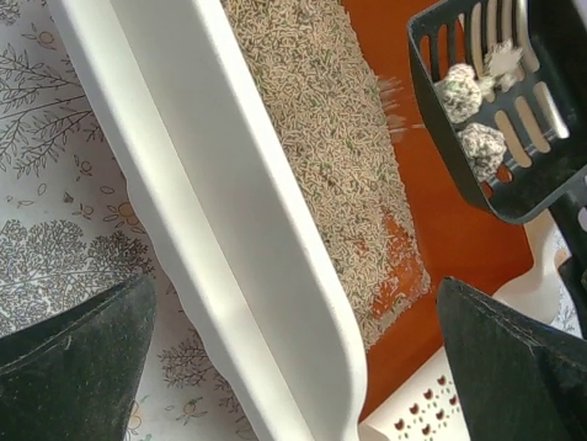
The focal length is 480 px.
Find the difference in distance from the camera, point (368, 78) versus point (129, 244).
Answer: Approximately 10.0 centimeters
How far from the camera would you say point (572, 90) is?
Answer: Approximately 25.6 centimeters
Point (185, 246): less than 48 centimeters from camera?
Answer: Yes
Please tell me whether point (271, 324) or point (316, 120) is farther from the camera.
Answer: Point (316, 120)
